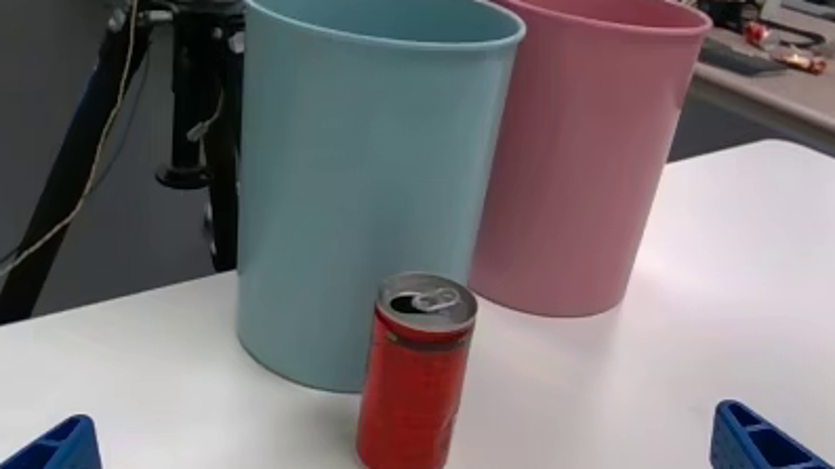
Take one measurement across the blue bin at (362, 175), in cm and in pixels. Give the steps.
Actual span ≈ 14.5 cm
Edges: (241, 181), (487, 186)
Span in the image = √((487 - 241)² + (186 - 181)²) = 246 px
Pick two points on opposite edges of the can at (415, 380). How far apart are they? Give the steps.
Actual span ≈ 5.0 cm
Edges: (366, 373), (462, 387)
Span in the image = √((462 - 366)² + (387 - 373)²) = 97 px
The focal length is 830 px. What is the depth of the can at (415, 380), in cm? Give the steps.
Distance from the camera = focal length · actual span / span in the image = 830 · 5.0 / 97 = 42.8 cm
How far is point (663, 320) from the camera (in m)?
0.637
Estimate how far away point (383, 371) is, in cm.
41.5
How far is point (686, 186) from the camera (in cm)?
89.0
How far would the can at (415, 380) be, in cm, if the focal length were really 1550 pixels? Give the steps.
Distance from the camera = focal length · actual span / span in the image = 1550 · 5.0 / 97 = 79.9 cm
